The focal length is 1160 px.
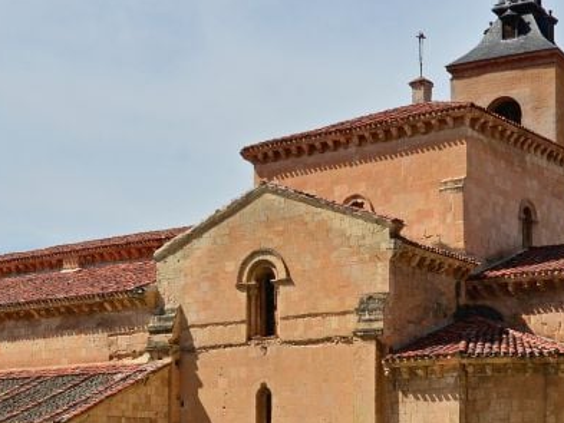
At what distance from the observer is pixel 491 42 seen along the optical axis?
3849 centimetres

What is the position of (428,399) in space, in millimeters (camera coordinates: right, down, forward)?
(3464, 4454, 27334)

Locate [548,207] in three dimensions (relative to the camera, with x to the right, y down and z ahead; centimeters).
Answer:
(818, -12, 3566)

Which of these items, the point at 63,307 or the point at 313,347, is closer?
the point at 313,347

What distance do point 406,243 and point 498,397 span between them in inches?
173

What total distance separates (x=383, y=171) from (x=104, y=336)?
9.62 metres

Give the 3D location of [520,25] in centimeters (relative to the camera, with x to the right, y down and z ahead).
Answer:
(781, -610, 3836)

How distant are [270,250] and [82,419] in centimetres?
651

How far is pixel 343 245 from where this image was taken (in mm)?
29182

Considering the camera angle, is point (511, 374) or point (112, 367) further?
point (112, 367)

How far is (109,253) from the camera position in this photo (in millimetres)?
40011

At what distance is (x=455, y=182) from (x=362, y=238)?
4158 millimetres

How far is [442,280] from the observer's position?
30.3m

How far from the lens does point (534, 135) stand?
3423 centimetres

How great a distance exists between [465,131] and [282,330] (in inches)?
291

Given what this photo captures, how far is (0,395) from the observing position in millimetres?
33164

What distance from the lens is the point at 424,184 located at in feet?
106

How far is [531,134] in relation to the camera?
34.1 metres

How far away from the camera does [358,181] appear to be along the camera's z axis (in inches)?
1331

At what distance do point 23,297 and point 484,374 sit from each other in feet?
55.5

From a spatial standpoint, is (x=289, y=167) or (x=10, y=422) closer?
(x=10, y=422)
